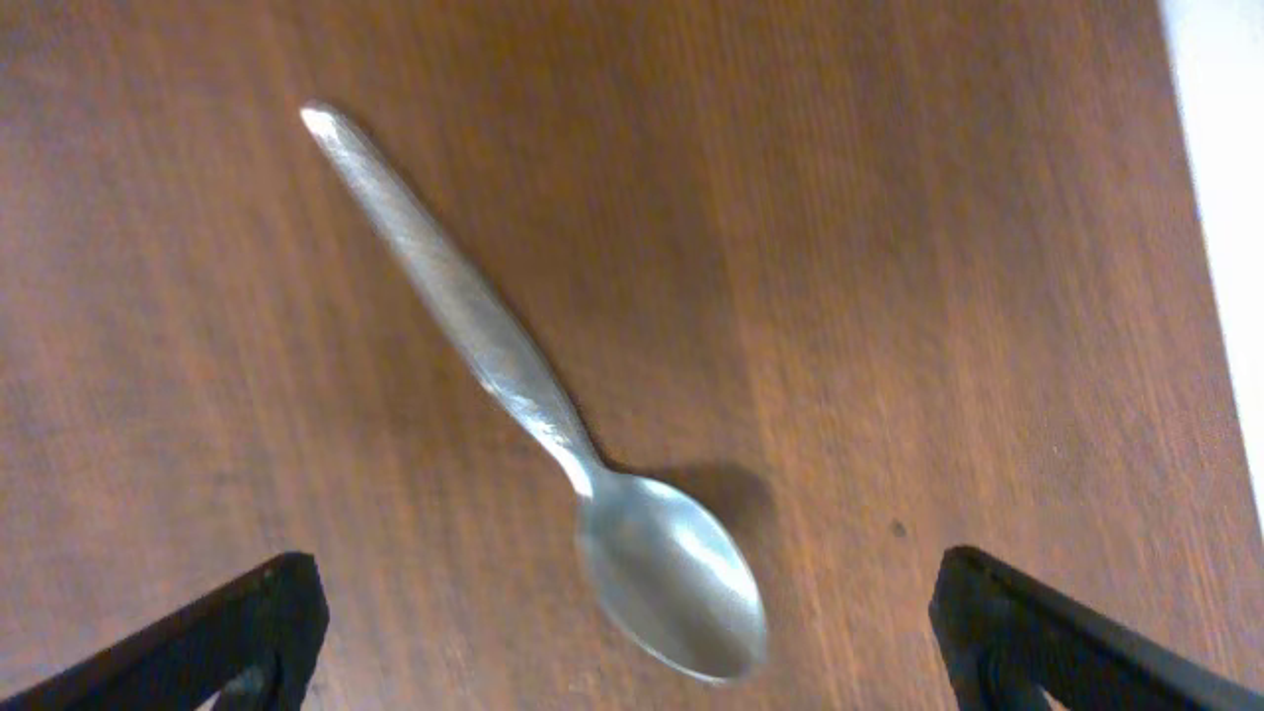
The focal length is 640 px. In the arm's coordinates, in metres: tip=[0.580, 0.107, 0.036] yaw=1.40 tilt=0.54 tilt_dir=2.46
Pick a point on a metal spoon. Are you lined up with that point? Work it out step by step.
Metal spoon: at (668, 573)
Where the gripper would land: (575, 521)
Error right in the picture: about 0.020 m
Error up in the picture: about -0.013 m
Picture right, in the arm's axes = (cos(yaw), sin(yaw)) = (cos(1.40), sin(1.40)) = (0.170, 0.985)
Picture up, in the arm's axes = (-sin(yaw), cos(yaw)) = (-0.985, 0.170)
Move = error right * picture right + error up * picture up = 0.020 * (0.170, 0.985) + (-0.013) * (-0.985, 0.170) = (0.016, 0.017) m
Target = tip + move = (0.580, 0.107) + (0.016, 0.017) = (0.596, 0.124) m
Length of the move = sqrt(0.016^2 + 0.017^2) = 0.023 m
Lined up (within 0.02 m)? 0.023 >= 0.02, so no
